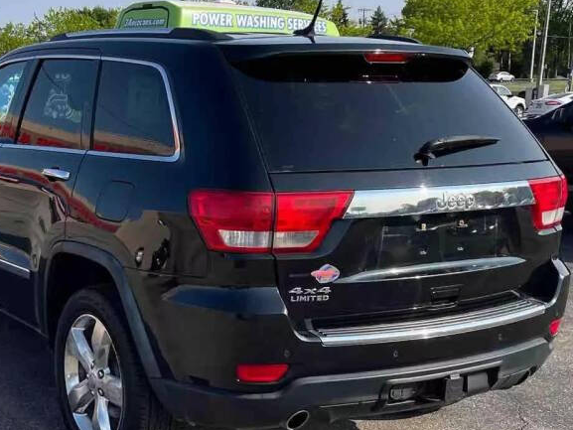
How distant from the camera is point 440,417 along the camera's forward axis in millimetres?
5052

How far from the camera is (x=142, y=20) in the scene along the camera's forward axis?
12.5 metres

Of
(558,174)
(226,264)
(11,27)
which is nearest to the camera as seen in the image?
(226,264)

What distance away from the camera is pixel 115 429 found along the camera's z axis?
4.03m

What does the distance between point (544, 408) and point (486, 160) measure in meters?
1.82

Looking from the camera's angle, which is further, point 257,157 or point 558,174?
point 558,174

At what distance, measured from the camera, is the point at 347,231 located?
3.57m

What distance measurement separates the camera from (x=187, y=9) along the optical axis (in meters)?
11.5

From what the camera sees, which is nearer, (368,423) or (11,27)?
(368,423)

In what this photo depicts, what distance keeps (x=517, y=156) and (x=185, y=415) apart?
1716mm

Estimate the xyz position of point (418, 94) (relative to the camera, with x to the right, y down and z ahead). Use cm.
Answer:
(52, -47, 411)

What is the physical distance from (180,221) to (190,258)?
14cm

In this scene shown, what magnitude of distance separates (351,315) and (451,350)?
1.50ft

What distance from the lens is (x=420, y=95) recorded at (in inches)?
162

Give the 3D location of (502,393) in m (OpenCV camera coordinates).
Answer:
(1.15, 0.96, 5.44)

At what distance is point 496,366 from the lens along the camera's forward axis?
399cm

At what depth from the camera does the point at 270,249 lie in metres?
3.46

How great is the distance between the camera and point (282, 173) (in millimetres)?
3509

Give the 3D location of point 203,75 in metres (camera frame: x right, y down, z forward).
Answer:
(-0.32, -0.52, 3.79)

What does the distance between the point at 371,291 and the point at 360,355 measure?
0.23 meters

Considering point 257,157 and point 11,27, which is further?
point 11,27

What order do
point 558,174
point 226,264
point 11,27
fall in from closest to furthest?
point 226,264 < point 558,174 < point 11,27

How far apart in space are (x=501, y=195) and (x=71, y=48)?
2145mm
